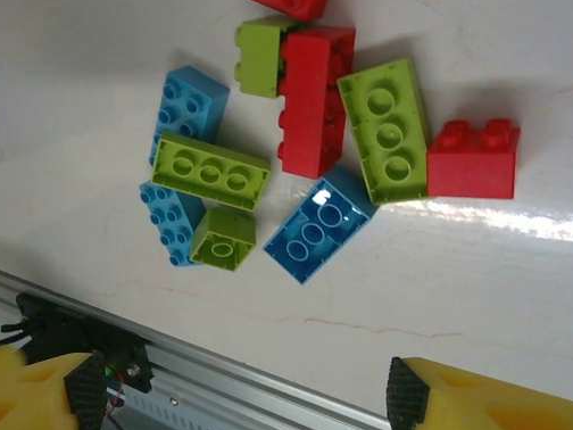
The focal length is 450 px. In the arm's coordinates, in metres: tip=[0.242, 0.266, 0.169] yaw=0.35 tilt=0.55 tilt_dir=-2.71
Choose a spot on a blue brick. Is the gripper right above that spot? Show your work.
Blue brick: pixel (335, 209)
Spot straight below the gripper: (413, 156)
Offset right in the picture ≈ -0.031 m
Offset up in the picture ≈ -0.033 m
Picture right, in the arm's axes = (cos(yaw), sin(yaw)) = (cos(0.35), sin(0.35)) = (0.939, 0.343)
Picture up, in the arm's axes = (-sin(yaw), cos(yaw)) = (-0.343, 0.939)
Move = offset right · picture right + offset up · picture up = -0.031 · (0.939, 0.343) + (-0.033) · (-0.343, 0.939) = (-0.018, -0.042) m
Target = tip + move = (0.242, 0.266) + (-0.018, -0.042) = (0.224, 0.224) m
Distance to move = √((-0.018)² + (-0.042)²) = 0.046 m
Lined up (within 0.02 m)? 0.046 ≥ 0.02, so no
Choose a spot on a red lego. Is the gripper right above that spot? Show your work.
Red lego: pixel (472, 162)
Spot straight below the gripper: (413, 156)
Offset right in the picture ≈ 0.025 m
Offset up in the picture ≈ 0.010 m
Picture right, in the arm's axes = (cos(yaw), sin(yaw)) = (cos(0.35), sin(0.35)) = (0.939, 0.343)
Picture up, in the arm's axes = (-sin(yaw), cos(yaw)) = (-0.343, 0.939)
Move = offset right · picture right + offset up · picture up = 0.025 · (0.939, 0.343) + 0.010 · (-0.343, 0.939) = (0.020, 0.018) m
Target = tip + move = (0.242, 0.266) + (0.020, 0.018) = (0.262, 0.284) m
Distance to move = √(0.020² + 0.018²) = 0.027 m
Lined up (within 0.02 m)? 0.027 ≥ 0.02, so no
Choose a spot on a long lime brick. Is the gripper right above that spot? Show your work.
Long lime brick: pixel (196, 167)
Spot straight below the gripper: (413, 156)
Offset right in the picture ≈ -0.114 m
Offset up in the picture ≈ -0.026 m
Picture right, in the arm's axes = (cos(yaw), sin(yaw)) = (cos(0.35), sin(0.35)) = (0.939, 0.343)
Picture up, in the arm's axes = (-sin(yaw), cos(yaw)) = (-0.343, 0.939)
Move = offset right · picture right + offset up · picture up = -0.114 · (0.939, 0.343) + (-0.026) · (-0.343, 0.939) = (-0.098, -0.064) m
Target = tip + move = (0.242, 0.266) + (-0.098, -0.064) = (0.144, 0.202) m
Distance to move = √((-0.098)² + (-0.064)²) = 0.117 m
Lined up (within 0.02 m)? 0.117 ≥ 0.02, so no
